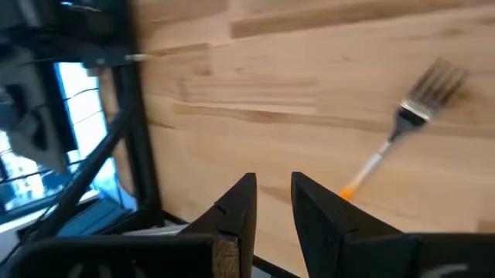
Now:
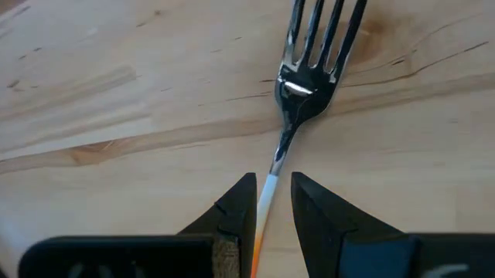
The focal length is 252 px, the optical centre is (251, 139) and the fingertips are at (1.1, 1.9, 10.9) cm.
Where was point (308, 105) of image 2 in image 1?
[411, 124]
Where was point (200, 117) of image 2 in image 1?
[344, 114]
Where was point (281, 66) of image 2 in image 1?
[402, 101]
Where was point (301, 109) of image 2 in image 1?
[405, 125]
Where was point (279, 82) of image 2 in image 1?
[398, 108]
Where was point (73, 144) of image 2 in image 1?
[256, 109]
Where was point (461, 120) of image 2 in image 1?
out of view
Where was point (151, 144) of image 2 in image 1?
[306, 121]
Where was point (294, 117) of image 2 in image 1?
[399, 128]
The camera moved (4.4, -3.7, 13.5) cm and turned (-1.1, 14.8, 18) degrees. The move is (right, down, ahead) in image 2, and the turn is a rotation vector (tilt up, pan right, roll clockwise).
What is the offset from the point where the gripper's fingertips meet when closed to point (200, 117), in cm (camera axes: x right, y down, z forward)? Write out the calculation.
Same point in image 1: (344, 114)
Lens distortion: small
Without the rotation = (344, 114) rotated by (1.1, -14.8, -18) degrees = (264, 94)
Parallax in x = 264 − 200 = 64 px
Pixels from centre = 264 − 251 = 13 px
Depth = (focal length × move right − pixels from centre × move ahead) ÷ parallax = (252 × 4.4 − 13 × 13.5) ÷ 64 = (1108.8 − 175.5) ÷ 64 = 933.3 ÷ 64 = 14.6 cm
Right of the camera = (x − centre x) × depth ÷ focal length = (200 − 251) × 14.6 ÷ 252 = -3.0 cm
Down from the camera = (y − centre y) × depth ÷ focal length = (117 − 139) × 14.6 ÷ 252 = -1.3 cm
Offset = (right, down, depth) − fingertips = (-3.0, -1.3, 14.6) − (1.1, 1.9, 10.9) = (-4.1, -3.2, 3.7) cm
Between the fingers? no
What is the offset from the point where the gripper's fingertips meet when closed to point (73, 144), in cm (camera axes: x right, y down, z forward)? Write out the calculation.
Same point in image 1: (256, 109)
Lens distortion: small
Without the rotation = (256, 109) rotated by (1.1, -14.8, -18) degrees = (180, 113)
Parallax in x = 180 − 73 = 107 px
Pixels from centre = 180 − 251 = -71 px
Depth = (focal length × move right − pixels from centre × move ahead) ÷ parallax = (252 × 4.4 − (-71) × 13.5) ÷ 107 = (1108.8 − (-958.5)) ÷ 107 = 2067.3 ÷ 107 = 19.3 cm
Right of the camera ≈ -13.9 cm
Down from the camera ≈ 0.4 cm
Offset = (right, down, depth) − fingertips = (-13.9, 0.4, 19.3) − (1.1, 1.9, 10.9) = (-15.0, -1.5, 8.4) cm
Between the fingers? no
